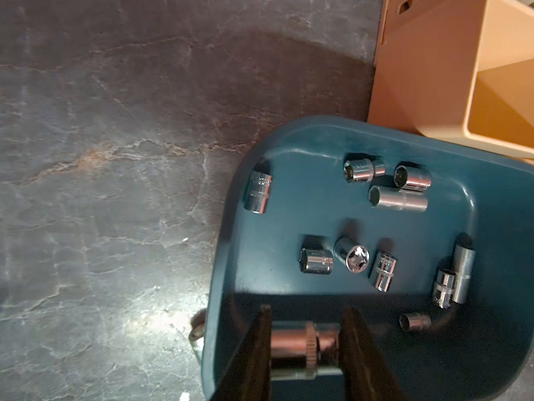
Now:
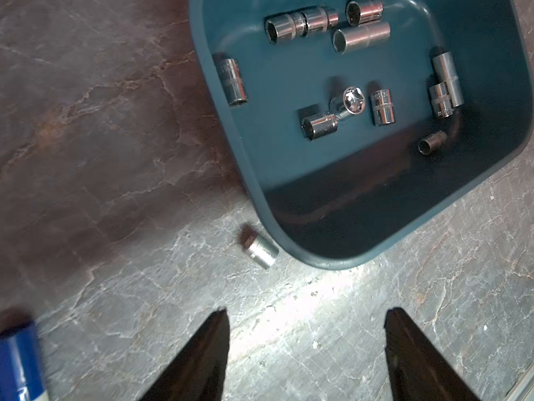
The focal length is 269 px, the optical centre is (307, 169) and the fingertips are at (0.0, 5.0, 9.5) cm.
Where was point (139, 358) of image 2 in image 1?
[54, 379]
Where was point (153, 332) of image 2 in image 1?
[78, 363]
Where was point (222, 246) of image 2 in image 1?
[176, 320]
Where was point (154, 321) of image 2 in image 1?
[84, 354]
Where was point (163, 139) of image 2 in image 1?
[178, 206]
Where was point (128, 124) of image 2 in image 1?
[156, 181]
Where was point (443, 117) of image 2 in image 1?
[437, 305]
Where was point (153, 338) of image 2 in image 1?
[75, 368]
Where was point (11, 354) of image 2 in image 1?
out of view
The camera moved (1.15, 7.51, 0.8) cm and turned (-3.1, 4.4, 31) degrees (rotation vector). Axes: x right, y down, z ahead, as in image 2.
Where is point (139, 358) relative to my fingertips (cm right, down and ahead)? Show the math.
Match in image 1: (54, 379)
Lens distortion: small
With the camera's turn undone = (54, 379) rotated by (3.1, -4.4, -31) degrees = (174, 472)
Disparity in y = 472 - 358 = 114 px
Pixels from centre = 472 - 169 = 303 px
Depth = (focal length * move down - pixels from centre * move ahead) / disparity = (269 * 7.51 - 303 * 0.8) / 114 = (2020.19 - 242.4) / 114 = 1777.79 / 114 = 15.6 cm
Right of the camera ~ -9.8 cm
Down from the camera ~ 10.3 cm
From the fingertips = (right, down, depth) - fingertips = (-9.8, 10.3, 15.6) - (0.0, 5.0, 9.5) = (-9.8, 5.3, 6.1) cm
Would the fingertips close on that exact spot? no
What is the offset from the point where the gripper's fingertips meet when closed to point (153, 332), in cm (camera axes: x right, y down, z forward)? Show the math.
Match in image 1: (78, 363)
Lens distortion: small
With the camera's turn undone = (78, 363) rotated by (3.1, -4.4, -31) degrees = (187, 446)
Disparity in y = 446 - 332 = 114 px
Pixels from centre = 446 - 169 = 277 px
Depth = (focal length * move down - pixels from centre * move ahead) / disparity = (269 * 7.51 - 277 * 0.8) / 114 = (2020.19 - 221.6) / 114 = 1798.59 / 114 = 15.8 cm
Right of the camera ~ -9.1 cm
Down from the camera ~ 9.0 cm
From the fingertips = (right, down, depth) - fingertips = (-9.1, 9.0, 15.8) - (0.0, 5.0, 9.5) = (-9.1, 4.0, 6.3) cm
Would the fingertips close on that exact spot? no
